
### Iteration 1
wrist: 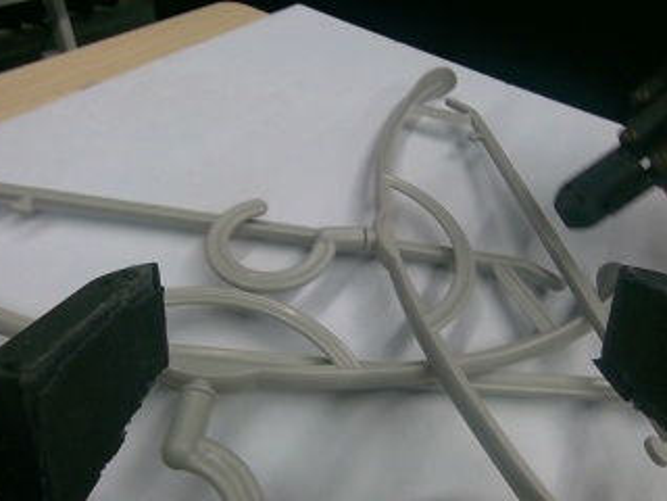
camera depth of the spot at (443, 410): 8.0 inches

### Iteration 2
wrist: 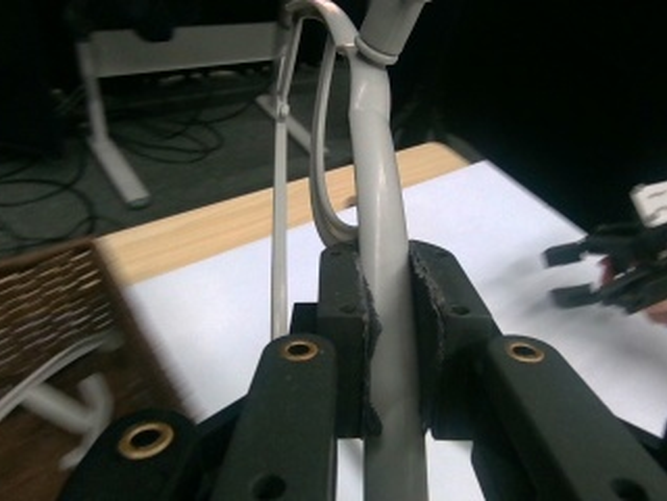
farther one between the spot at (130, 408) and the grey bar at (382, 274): the spot at (130, 408)
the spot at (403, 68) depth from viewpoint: 64.4 inches
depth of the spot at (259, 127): 77.2 inches

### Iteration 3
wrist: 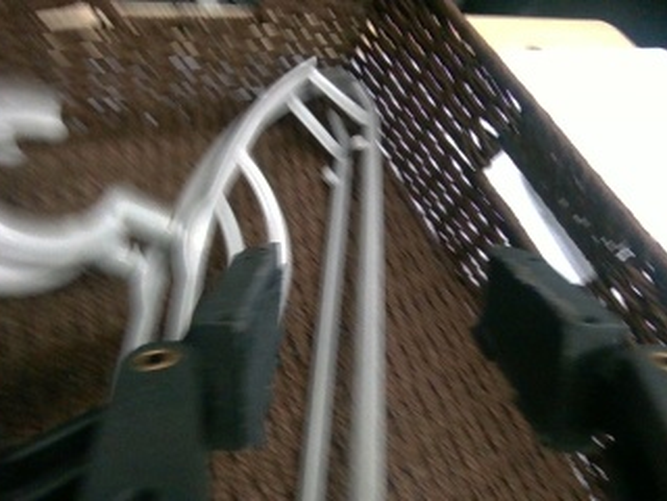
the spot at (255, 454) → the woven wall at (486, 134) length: 8.0 inches
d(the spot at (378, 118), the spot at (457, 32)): 3.4 inches
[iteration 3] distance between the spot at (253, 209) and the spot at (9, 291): 5.1 inches
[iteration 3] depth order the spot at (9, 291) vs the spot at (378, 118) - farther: the spot at (378, 118)
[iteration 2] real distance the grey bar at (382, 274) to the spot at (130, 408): 12.7 inches
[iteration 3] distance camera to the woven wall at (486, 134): 9.8 inches
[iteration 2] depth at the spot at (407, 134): 71.6 inches
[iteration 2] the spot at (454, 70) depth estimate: 61.5 inches
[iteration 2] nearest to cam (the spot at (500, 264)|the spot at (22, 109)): the spot at (500, 264)
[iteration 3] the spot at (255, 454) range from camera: 8.4 inches
